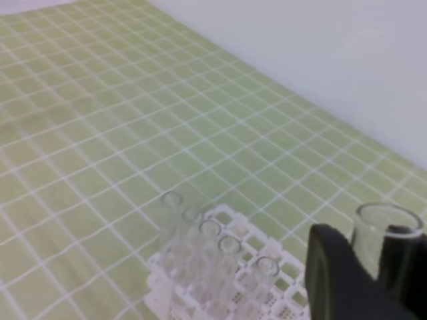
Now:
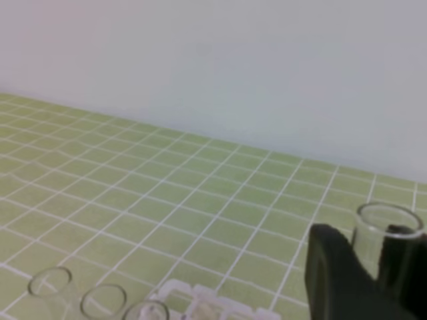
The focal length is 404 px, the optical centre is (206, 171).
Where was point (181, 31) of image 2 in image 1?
out of view
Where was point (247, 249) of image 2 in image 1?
[282, 195]
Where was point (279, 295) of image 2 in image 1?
[292, 233]
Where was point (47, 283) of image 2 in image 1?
[143, 176]
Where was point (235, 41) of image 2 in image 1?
[336, 16]
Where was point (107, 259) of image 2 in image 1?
[184, 172]
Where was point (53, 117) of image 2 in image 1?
[169, 35]
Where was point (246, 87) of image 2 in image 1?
[334, 59]
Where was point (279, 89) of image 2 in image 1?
[361, 70]
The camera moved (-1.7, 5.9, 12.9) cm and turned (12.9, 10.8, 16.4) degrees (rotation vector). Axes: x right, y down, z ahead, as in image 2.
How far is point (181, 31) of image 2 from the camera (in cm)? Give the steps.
Match in image 1: out of view, so can't triangulate
Estimated depth: about 58.7 cm
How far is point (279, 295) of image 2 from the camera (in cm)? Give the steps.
Match in image 1: (292, 233)
Lens distortion: small
Corrected for the turn = (292, 233) rotated by (-12.9, -10.8, -16.4) degrees = (245, 310)
Shift in x = 245 - 279 = -34 px
Pixels from centre = 245 - 206 = 39 px
Depth = (focal length * move right - pixels from centre * move ahead) / shift = (404 * (-1.7) - 39 * 12.9) / (-34) = (-686.8 - 503.1) / (-34) = -1189.9 / (-34) = 35.0 cm
